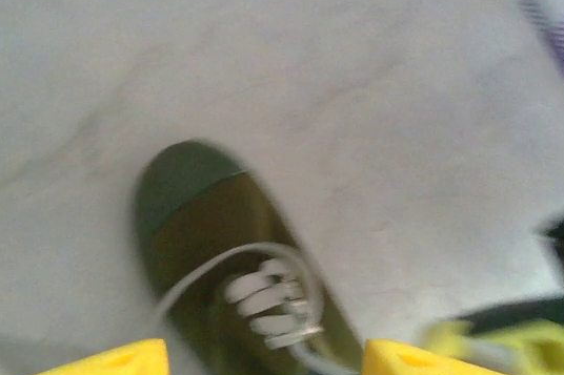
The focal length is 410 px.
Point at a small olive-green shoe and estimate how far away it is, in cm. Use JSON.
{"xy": [201, 206], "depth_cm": 25.1}
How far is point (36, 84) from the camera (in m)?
0.270
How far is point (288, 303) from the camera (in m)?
0.222
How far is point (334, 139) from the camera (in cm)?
36.5
